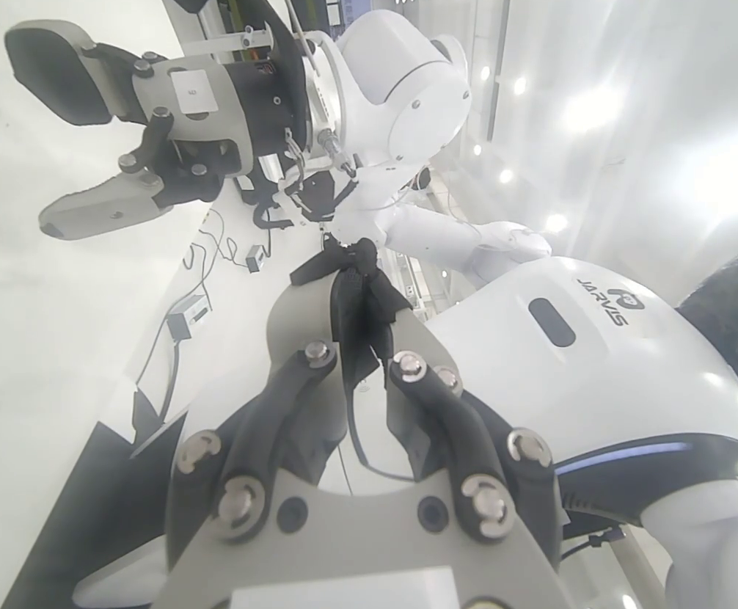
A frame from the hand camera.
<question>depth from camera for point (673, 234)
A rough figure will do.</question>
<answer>As far as I can tell, point (673, 234) is 11 ft from the camera.</answer>
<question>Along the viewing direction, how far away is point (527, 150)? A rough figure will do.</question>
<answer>Along the camera's viewing axis, point (527, 150) is 16 ft out.</answer>
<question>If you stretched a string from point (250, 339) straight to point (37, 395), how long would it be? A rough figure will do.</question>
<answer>The actual distance between point (250, 339) and point (37, 395) is close to 7 ft.</answer>
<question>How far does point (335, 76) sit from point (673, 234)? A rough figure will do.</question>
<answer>The real-world distance between point (673, 234) and point (335, 76) is approximately 15 ft.</answer>
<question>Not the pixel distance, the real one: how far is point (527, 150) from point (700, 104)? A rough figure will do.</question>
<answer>The estimated distance from point (700, 104) to point (527, 150) is 7 ft.</answer>
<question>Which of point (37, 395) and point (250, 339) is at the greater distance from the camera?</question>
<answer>Measured from the camera, the farther of point (37, 395) and point (250, 339) is point (250, 339).</answer>
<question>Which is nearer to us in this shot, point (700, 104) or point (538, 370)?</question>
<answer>Comparing point (700, 104) with point (538, 370), the nearer to the camera is point (538, 370).</answer>
